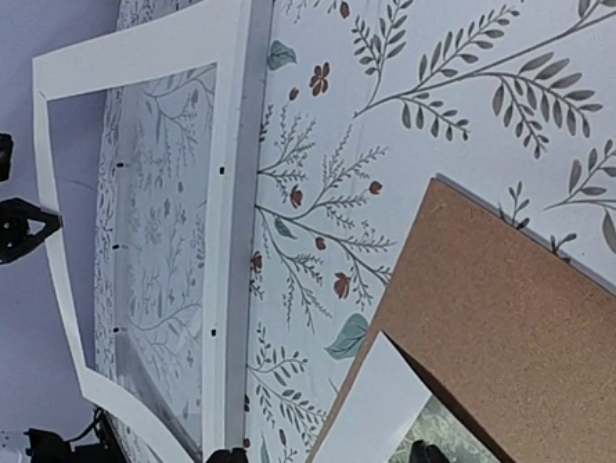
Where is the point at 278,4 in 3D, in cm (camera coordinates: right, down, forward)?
(-1.8, -13.5, 26.1)

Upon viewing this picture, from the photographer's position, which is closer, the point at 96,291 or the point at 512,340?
the point at 512,340

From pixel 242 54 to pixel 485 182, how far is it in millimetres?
175

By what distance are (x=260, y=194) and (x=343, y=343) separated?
10.4 centimetres

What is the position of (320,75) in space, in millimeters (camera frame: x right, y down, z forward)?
(6, -77, 224)

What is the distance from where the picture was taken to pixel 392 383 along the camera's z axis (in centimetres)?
17.8

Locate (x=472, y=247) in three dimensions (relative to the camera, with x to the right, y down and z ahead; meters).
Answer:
(0.055, 0.005, 0.151)

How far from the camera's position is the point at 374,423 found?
0.610 ft

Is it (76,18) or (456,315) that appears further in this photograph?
(76,18)

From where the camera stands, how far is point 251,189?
0.898 ft

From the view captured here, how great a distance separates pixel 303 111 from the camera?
0.237 m

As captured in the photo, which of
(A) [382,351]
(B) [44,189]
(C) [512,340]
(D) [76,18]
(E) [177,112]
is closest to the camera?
(C) [512,340]

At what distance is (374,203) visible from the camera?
193 mm

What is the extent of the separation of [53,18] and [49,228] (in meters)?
0.455

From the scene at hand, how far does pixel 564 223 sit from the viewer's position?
12.5 cm

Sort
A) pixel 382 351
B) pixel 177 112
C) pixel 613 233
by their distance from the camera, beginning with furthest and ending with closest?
1. pixel 177 112
2. pixel 382 351
3. pixel 613 233

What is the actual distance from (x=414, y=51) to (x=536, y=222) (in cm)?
8.4

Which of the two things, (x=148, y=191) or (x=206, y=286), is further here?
(x=148, y=191)

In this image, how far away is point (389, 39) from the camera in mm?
185

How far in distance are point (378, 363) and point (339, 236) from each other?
6.0 cm

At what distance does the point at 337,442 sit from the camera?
0.676 feet

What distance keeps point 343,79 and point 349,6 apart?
0.123 feet

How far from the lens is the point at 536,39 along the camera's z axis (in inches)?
5.11
